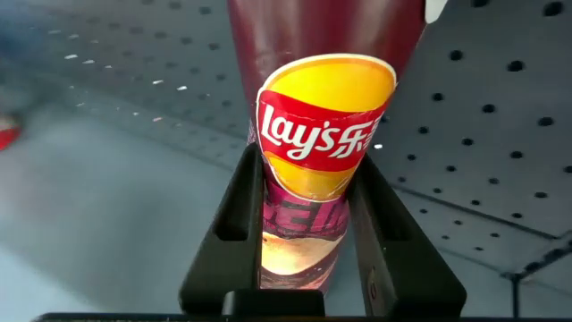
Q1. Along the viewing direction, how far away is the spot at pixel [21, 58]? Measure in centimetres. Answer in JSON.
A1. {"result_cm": 37.0}

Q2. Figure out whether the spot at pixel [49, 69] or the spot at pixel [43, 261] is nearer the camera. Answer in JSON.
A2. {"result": "spot at pixel [43, 261]"}

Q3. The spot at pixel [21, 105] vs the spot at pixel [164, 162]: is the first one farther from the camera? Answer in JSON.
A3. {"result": true}

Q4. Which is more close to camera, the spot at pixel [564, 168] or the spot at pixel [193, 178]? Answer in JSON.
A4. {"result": "spot at pixel [564, 168]"}

